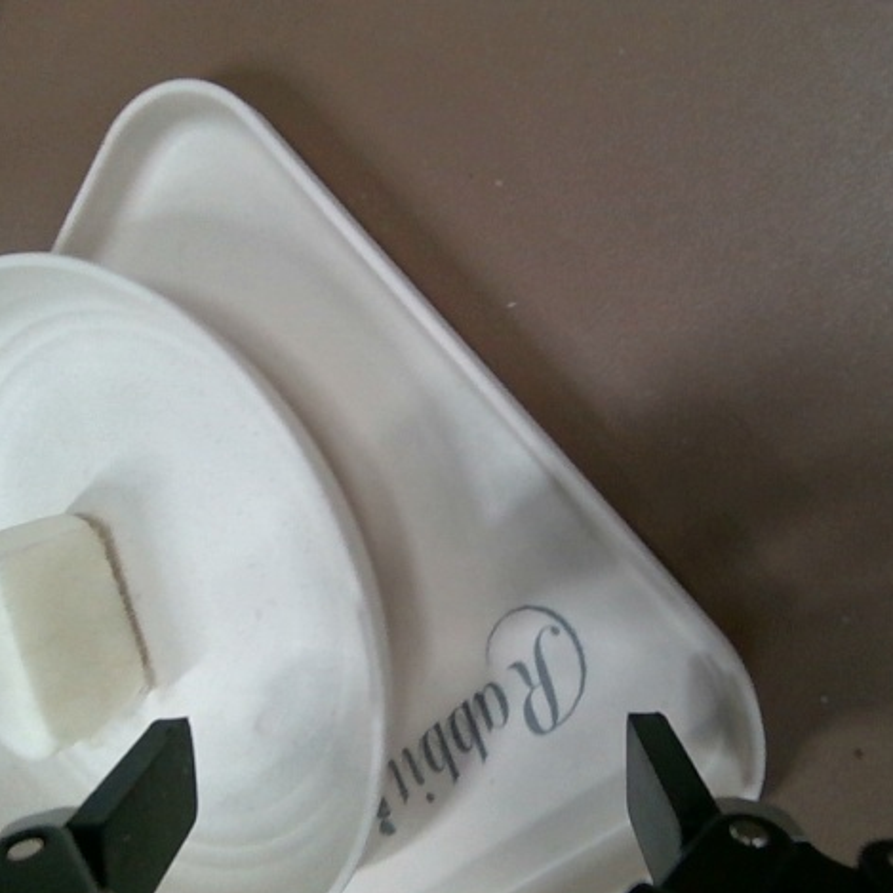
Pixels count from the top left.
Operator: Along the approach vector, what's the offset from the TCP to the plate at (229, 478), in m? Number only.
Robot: 0.046
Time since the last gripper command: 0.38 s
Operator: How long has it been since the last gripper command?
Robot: 0.38 s
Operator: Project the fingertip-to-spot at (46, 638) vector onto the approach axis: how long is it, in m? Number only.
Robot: 0.048
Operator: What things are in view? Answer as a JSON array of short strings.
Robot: ["white tray with lettering", "round white plate", "pale block-like object", "black gripper fingers", "brown surface"]
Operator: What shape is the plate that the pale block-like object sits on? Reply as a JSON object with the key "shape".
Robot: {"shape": "round"}
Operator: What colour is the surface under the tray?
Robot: The surface is brown.
